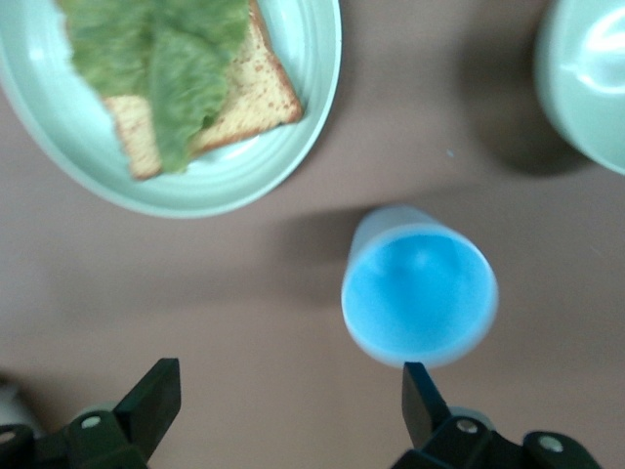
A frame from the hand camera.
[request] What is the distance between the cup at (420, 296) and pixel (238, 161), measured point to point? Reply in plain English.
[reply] Approximately 15.2 centimetres.
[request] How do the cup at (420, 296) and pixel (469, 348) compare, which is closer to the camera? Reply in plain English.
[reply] The cup at (420, 296) is nearer the lens.
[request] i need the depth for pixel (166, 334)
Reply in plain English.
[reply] About 30.8 centimetres from the camera.
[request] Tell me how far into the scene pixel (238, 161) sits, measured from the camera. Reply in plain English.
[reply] Around 25.1 centimetres.
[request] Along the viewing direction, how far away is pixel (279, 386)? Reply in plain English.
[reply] About 32.0 centimetres from the camera.
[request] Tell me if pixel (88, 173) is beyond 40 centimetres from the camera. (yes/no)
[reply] no
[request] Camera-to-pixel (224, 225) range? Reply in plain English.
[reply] About 27.3 centimetres from the camera.
